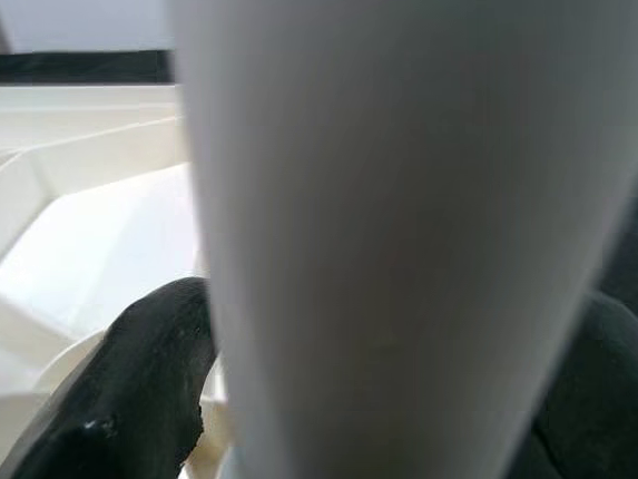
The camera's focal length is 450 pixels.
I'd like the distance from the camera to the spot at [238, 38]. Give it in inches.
3.5 inches
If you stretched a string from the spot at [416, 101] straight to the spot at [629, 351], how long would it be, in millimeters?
49 millimeters
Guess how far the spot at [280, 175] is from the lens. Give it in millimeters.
79 millimeters
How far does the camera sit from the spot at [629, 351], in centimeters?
6.6 centimeters
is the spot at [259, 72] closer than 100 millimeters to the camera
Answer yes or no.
Yes
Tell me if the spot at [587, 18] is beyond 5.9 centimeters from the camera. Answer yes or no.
Yes
